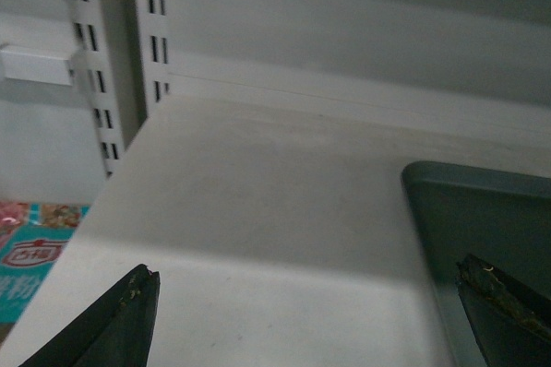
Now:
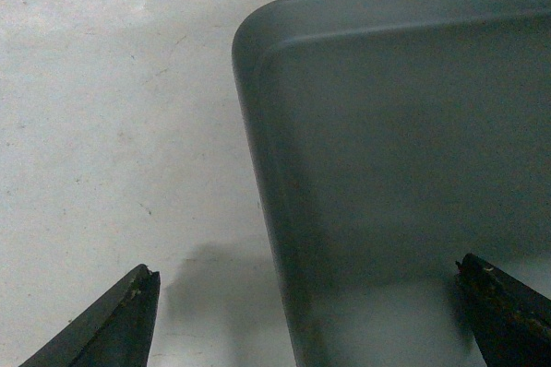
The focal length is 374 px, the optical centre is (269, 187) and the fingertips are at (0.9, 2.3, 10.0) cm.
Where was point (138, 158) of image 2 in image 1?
[350, 210]
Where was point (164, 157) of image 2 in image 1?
[361, 212]
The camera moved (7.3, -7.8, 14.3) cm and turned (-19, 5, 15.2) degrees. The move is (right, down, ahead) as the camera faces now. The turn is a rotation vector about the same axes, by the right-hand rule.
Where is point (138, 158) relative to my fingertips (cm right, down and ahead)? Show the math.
Same point in image 1: (350, 210)
Lens distortion: small
Without the rotation = (350, 210) rotated by (19, -5, -15.2) degrees = (306, 67)
Disparity in x = 306 - 138 = 168 px
Pixels from centre = 306 - 269 = 37 px
Depth = (focal length * move right - pixels from centre * move ahead) / disparity = (374 * 7.3 - 37 * 14.3) / 168 = (2730.2 - 529.1) / 168 = 2201.1 / 168 = 13.1 cm
Right of the camera = (x - centre x) * depth / focal length = (138 - 269) * 13.1 / 374 = -4.6 cm
Down from the camera = (y - centre y) * depth / focal length = (158 - 187) * 13.1 / 374 = -1.0 cm
From the fingertips = (right, down, depth) - fingertips = (-4.6, -1.0, 13.1) - (0.9, 2.3, 10.0) = (-5.5, -3.3, 3.1) cm
Between the fingers? no
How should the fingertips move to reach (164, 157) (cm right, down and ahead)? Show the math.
Same point in image 1: (361, 212)
Lens distortion: small
Without the rotation = (361, 212) rotated by (19, -5, -15.2) degrees = (317, 66)
Disparity in x = 317 - 164 = 153 px
Pixels from centre = 317 - 269 = 48 px
Depth = (focal length * move right - pixels from centre * move ahead) / disparity = (374 * 7.3 - 48 * 14.3) / 153 = (2730.2 - 686.4) / 153 = 2043.8 / 153 = 13.4 cm
Right of the camera = (x - centre x) * depth / focal length = (164 - 269) * 13.4 / 374 = -3.8 cm
Down from the camera = (y - centre y) * depth / focal length = (157 - 187) * 13.4 / 374 = -1.1 cm
From the fingertips = (right, down, depth) - fingertips = (-3.8, -1.1, 13.4) - (0.9, 2.3, 10.0) = (-4.7, -3.4, 3.4) cm
Between the fingers? no
